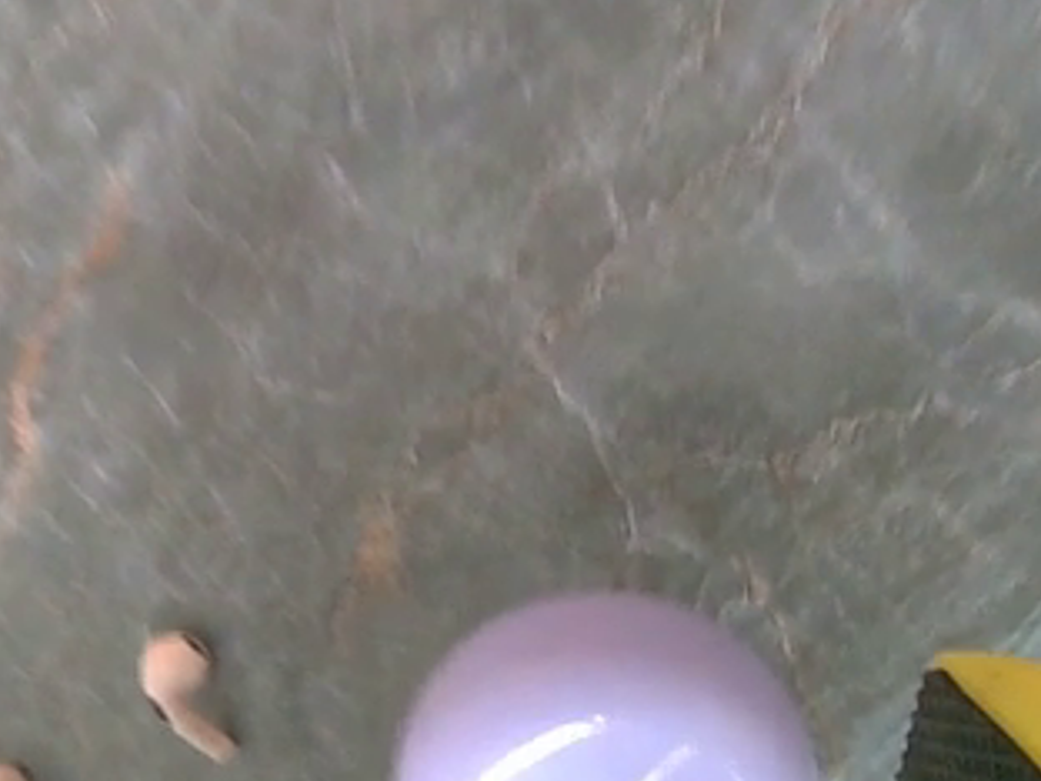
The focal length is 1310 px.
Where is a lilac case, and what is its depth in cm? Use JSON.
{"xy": [608, 769], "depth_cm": 14.1}
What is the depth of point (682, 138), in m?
0.233
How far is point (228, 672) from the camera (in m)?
0.315
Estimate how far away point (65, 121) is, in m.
0.318
